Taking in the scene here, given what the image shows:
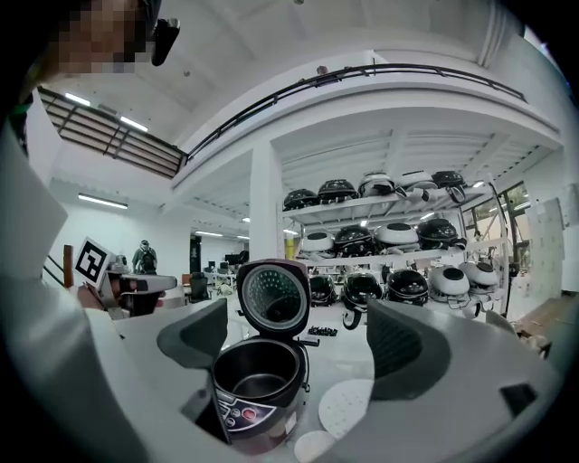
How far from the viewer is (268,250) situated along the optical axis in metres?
1.095

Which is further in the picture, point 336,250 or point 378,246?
point 336,250

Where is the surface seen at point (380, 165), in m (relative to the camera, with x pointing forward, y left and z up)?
(1.971, -1.519, 1.222)

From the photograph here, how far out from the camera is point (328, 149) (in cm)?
171.5

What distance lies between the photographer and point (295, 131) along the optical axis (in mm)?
1130

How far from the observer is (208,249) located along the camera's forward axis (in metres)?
5.305

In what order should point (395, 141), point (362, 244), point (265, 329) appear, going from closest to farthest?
point (265, 329), point (362, 244), point (395, 141)

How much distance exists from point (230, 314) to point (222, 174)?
76.63 inches

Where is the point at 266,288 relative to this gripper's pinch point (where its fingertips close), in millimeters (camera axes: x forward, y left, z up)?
(341, 81, -129)

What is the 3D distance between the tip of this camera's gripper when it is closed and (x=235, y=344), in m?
0.447

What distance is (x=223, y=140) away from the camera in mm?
1469

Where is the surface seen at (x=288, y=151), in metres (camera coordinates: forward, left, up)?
(1.746, 0.057, 1.186)

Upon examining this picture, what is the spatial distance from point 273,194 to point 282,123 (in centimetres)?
79.6

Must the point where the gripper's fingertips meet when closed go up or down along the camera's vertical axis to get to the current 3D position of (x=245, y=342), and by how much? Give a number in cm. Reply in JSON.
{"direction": "down", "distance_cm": 31.1}

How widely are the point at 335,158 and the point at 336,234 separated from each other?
1462 mm

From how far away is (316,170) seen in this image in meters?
2.239

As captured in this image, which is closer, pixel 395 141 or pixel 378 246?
pixel 378 246

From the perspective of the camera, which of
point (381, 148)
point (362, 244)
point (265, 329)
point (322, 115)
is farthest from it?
point (381, 148)

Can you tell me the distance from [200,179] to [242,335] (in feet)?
8.686

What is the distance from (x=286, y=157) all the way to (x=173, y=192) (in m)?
2.452

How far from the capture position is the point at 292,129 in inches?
44.61

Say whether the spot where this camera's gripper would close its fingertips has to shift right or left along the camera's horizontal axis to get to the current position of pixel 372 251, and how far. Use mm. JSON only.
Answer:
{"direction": "right", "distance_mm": 587}

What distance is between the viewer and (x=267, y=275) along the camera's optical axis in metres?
0.440

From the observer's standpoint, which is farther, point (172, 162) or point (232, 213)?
point (232, 213)

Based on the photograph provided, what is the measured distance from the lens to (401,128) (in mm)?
1072

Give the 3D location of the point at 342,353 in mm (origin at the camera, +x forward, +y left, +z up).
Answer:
(913, -425, -997)

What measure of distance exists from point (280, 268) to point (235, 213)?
4044 mm
